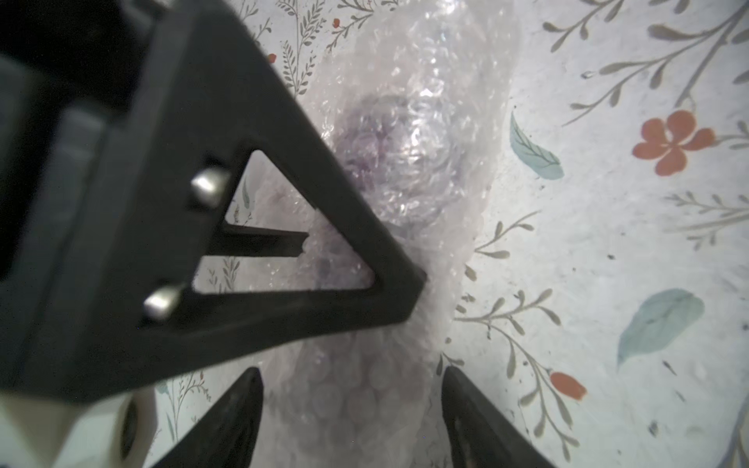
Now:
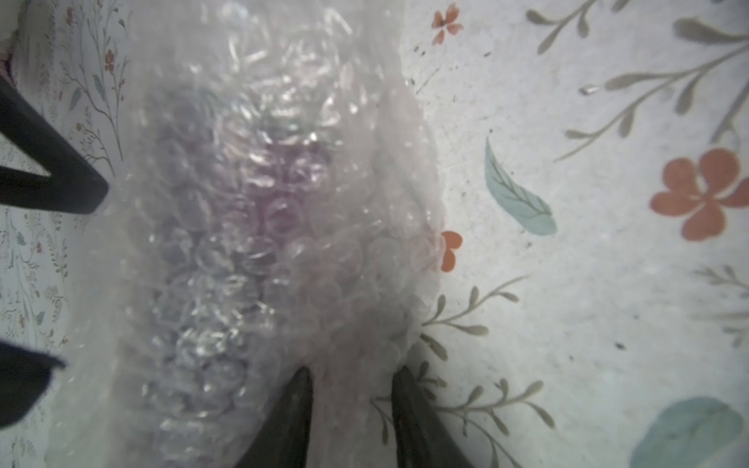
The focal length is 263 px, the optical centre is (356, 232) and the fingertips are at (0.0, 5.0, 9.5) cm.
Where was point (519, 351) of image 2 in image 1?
[533, 268]
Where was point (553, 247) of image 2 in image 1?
[561, 187]
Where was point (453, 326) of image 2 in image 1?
[481, 253]
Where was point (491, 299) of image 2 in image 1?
[512, 230]
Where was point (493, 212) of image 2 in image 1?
[515, 165]
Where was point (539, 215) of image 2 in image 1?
[550, 165]
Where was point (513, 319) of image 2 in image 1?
[529, 244]
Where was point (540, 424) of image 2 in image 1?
[549, 323]
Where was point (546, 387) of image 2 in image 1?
[554, 294]
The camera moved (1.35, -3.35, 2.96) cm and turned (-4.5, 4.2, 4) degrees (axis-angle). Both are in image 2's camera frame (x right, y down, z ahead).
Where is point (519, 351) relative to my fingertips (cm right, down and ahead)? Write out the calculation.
Match in image 1: (533, 268)
Lens distortion: small
Without the rotation = (533, 268) rotated by (4.5, -4.2, -4) degrees = (507, 235)
Parallax in y = 235 - 351 = -116 px
Pixels from centre = 235 - 232 = 3 px
Depth = (focal length * move down - pixels from centre * move ahead) / parallax = (263 * (-3.35) - 3 * 2.96) / (-116) = (-881.05 - 8.88) / (-116) = -889.93 / (-116) = 7.7 cm
Right of the camera: about 4.8 cm
Down from the camera: about 3.3 cm
From the fingertips = (right, down, depth) - fingertips = (4.8, 3.3, 7.7) - (0.0, 5.0, 9.5) = (4.8, -1.7, -1.8) cm
Between the fingers? no
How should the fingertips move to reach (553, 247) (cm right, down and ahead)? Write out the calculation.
Match in image 1: (561, 187)
Lens distortion: small
Without the rotation = (561, 187) rotated by (4.5, -4.2, -4) degrees = (531, 155)
Parallax in y = 155 - 247 = -92 px
Pixels from centre = 155 - 232 = -77 px
Depth = (focal length * move down - pixels from centre * move ahead) / parallax = (263 * (-3.35) - (-77) * 2.96) / (-92) = (-881.05 - (-227.92)) / (-92) = -653.13 / (-92) = 7.1 cm
Right of the camera = (x - centre x) * depth / focal length = (553 - 356) * 7.1 / 263 = 5.3 cm
Down from the camera = (y - centre y) * depth / focal length = (247 - 232) * 7.1 / 263 = 0.4 cm
From the fingertips = (right, down, depth) - fingertips = (5.3, 0.4, 7.1) - (0.0, 5.0, 9.5) = (5.3, -4.6, -2.4) cm
Between the fingers? no
